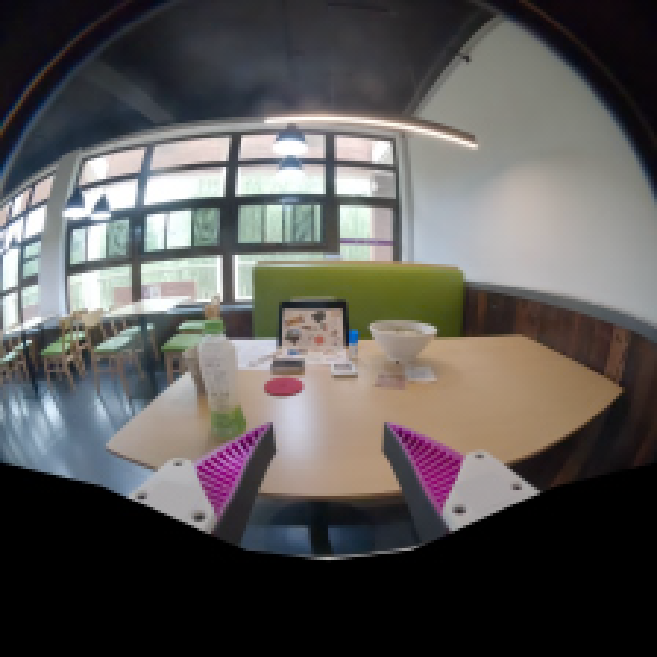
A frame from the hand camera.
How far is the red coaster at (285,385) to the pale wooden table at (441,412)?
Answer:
Straight line: 34.2 cm.
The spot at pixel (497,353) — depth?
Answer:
The camera is 74.7 cm from the spot at pixel (497,353).
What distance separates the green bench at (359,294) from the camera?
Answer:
The green bench at (359,294) sits about 143.7 cm away.
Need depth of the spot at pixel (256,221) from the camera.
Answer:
305.0 cm or so.
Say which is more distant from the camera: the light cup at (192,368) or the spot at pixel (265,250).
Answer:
That would be the spot at pixel (265,250).
